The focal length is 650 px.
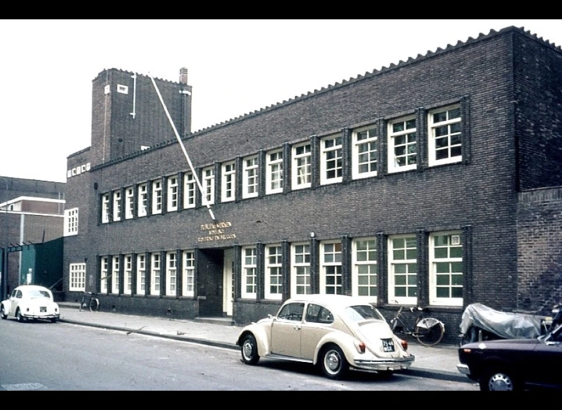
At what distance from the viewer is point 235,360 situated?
15688 mm

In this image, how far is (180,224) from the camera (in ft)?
97.6

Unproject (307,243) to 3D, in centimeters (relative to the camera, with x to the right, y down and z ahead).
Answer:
(93, 134, 2281)

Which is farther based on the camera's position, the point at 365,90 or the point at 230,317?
the point at 230,317

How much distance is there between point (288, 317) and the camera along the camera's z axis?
14.1 m

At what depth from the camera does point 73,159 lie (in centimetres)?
4269

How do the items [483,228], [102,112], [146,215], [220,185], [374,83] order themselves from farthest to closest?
1. [102,112]
2. [146,215]
3. [220,185]
4. [374,83]
5. [483,228]

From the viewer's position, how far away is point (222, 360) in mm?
15664

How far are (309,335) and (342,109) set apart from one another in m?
10.1

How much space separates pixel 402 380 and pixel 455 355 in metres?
3.50

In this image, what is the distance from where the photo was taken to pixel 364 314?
13453mm

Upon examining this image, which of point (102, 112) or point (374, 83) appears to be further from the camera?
point (102, 112)

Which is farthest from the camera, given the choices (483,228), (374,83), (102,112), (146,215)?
(102,112)

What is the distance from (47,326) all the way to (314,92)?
1420 cm

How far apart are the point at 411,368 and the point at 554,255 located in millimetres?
4658

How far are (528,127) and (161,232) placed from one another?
18.9 meters

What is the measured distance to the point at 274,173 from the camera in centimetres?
2477

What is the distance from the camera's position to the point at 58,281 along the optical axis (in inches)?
1694

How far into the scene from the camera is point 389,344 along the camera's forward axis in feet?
42.1

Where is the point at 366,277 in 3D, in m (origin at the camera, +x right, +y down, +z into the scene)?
(2.68, 2.27, 20.58)

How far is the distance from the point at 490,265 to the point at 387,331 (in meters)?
5.02

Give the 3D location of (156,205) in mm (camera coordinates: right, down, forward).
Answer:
(-6129, 14, 32094)

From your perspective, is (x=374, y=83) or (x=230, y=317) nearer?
(x=374, y=83)
